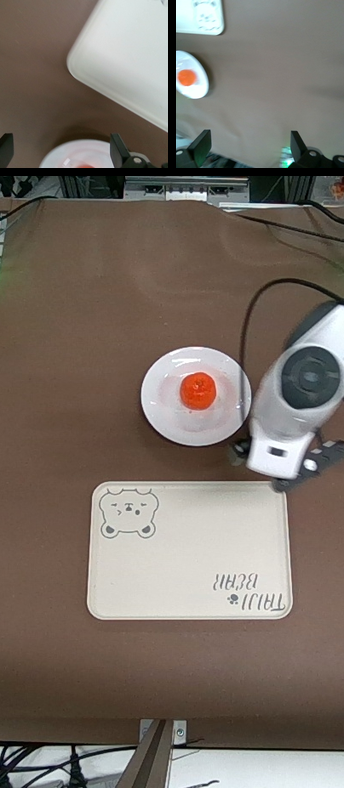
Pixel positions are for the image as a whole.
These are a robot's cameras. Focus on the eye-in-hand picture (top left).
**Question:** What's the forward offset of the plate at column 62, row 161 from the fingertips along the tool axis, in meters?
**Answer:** roughly 0.183 m

